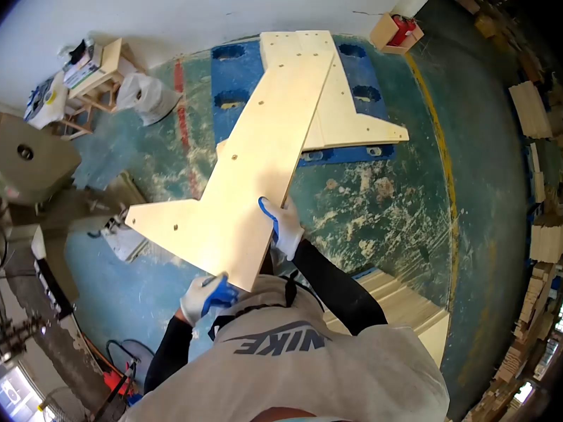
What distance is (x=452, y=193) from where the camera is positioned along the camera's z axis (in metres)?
1.51

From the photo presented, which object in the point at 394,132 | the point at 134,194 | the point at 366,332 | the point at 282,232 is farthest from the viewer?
the point at 134,194

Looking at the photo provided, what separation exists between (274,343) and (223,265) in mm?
231

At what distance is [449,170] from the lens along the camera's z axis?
149.2 centimetres

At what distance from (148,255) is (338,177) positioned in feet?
4.64

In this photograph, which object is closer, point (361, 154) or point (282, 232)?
point (282, 232)

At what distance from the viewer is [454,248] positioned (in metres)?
1.50

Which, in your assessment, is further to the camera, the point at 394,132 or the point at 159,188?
the point at 159,188

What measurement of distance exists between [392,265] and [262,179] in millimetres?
1399

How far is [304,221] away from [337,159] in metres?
0.45

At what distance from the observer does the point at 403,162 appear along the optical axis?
4.759ft

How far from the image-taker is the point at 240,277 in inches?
17.79

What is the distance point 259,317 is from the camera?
0.42m

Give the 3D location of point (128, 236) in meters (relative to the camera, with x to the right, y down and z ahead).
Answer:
(-0.984, 0.159, 1.133)

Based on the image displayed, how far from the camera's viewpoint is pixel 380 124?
1.06 m

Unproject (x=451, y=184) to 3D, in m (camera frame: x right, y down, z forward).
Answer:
(1.543, -0.248, 1.492)

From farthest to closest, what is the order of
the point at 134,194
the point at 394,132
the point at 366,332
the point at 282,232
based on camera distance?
the point at 134,194
the point at 394,132
the point at 282,232
the point at 366,332

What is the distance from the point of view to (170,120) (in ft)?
4.08

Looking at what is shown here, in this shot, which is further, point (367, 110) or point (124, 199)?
point (367, 110)

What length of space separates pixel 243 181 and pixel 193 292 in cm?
28.9

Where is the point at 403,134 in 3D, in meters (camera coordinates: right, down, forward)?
(0.721, -0.450, 1.070)

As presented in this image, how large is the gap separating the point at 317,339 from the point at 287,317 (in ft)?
0.38

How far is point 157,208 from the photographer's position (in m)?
0.58
